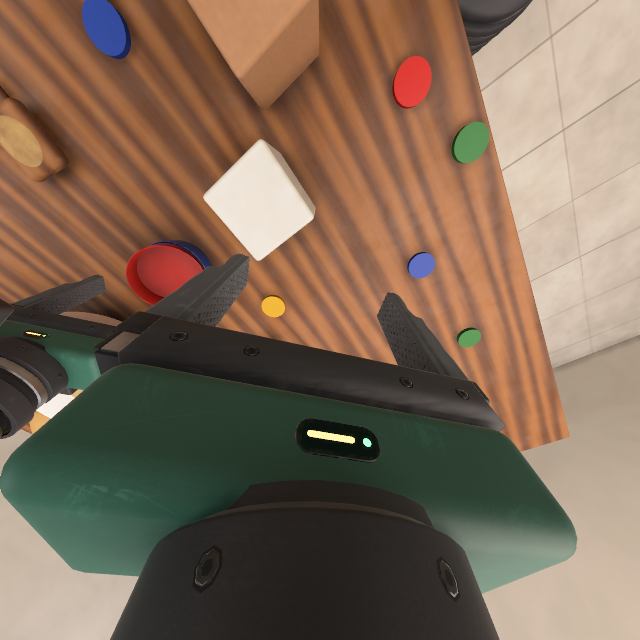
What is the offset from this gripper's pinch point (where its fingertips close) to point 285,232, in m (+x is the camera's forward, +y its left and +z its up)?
(0.082, 0.038, 0.077)

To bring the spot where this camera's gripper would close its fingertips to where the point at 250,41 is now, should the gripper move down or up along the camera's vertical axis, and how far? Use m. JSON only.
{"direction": "up", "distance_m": 0.206}

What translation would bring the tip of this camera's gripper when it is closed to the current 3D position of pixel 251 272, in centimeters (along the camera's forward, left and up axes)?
(22.0, 12.0, 5.9)

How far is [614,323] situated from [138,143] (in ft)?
7.330

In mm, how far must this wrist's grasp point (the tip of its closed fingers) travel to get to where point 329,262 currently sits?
224

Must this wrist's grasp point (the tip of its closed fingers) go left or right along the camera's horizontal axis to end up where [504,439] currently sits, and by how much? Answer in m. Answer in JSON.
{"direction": "right", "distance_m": 0.053}

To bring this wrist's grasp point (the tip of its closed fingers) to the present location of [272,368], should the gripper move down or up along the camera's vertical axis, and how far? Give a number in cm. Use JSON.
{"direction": "down", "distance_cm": 3.9}

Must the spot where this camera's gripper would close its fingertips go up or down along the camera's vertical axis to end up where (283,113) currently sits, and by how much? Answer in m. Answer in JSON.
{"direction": "up", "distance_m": 0.242}

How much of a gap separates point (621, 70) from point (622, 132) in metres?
0.208

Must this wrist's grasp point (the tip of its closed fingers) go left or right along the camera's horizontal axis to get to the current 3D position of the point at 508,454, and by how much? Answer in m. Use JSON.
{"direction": "right", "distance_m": 0.051}

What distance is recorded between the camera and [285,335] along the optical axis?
0.473 metres

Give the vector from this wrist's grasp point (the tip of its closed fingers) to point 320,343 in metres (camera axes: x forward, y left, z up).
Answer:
(0.300, -0.003, -0.075)

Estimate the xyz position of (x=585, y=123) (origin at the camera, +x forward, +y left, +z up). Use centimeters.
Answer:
(87.4, -101.9, 75.4)

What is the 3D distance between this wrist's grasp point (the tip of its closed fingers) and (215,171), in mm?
280

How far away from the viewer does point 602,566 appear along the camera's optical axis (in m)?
0.923

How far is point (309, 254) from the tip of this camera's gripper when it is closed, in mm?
222

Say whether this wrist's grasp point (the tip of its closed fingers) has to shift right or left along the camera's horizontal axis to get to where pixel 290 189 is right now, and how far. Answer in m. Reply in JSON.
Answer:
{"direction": "left", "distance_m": 0.030}

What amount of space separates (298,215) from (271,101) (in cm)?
15.7

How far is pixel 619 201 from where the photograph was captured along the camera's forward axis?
100.9 centimetres

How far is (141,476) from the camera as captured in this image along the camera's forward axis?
0.121 feet
